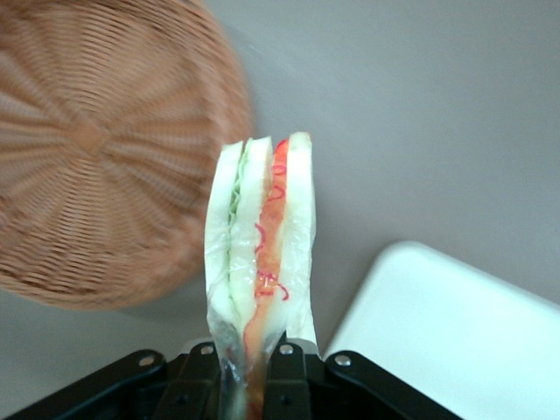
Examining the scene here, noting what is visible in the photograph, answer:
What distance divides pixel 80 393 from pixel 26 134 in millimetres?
301

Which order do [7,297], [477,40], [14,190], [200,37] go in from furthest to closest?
[7,297], [14,190], [477,40], [200,37]

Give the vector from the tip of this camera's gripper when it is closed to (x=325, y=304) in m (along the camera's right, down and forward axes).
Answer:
(0.056, 0.039, 0.180)

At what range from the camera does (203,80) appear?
27.5 centimetres

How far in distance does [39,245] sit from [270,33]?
29.1cm

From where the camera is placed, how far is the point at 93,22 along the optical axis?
11.13 inches

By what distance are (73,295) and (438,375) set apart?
367 millimetres

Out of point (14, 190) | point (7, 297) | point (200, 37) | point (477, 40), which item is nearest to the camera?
point (200, 37)

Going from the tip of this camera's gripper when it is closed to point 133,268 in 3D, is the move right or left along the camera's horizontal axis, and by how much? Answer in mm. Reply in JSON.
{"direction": "left", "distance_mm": 121}

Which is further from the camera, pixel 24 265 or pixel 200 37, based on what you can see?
pixel 24 265

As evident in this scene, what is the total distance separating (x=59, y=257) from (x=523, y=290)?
452 millimetres

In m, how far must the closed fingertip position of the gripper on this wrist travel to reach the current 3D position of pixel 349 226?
0.19

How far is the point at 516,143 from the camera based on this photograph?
30.9 cm

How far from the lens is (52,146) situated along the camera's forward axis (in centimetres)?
30.7

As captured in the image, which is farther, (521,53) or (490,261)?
(490,261)

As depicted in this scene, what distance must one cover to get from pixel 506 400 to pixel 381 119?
0.32m

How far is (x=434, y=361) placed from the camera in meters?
0.35

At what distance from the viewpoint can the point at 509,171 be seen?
12.36 inches

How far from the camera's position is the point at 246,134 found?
26.6cm

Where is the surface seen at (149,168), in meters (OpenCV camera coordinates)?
(-0.121, -0.042, 0.307)

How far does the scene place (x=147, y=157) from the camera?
30.5 centimetres

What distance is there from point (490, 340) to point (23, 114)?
49.9 centimetres

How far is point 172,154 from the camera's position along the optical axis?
30.4 centimetres

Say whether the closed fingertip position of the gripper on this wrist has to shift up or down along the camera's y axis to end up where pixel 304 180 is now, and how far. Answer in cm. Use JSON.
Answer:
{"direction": "up", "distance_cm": 6.9}

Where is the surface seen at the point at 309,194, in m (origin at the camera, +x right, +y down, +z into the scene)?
(0.013, -0.009, 0.161)

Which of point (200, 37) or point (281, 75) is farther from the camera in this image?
point (281, 75)

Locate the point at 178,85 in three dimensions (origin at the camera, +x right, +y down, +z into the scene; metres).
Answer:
(-0.089, -0.111, 0.290)
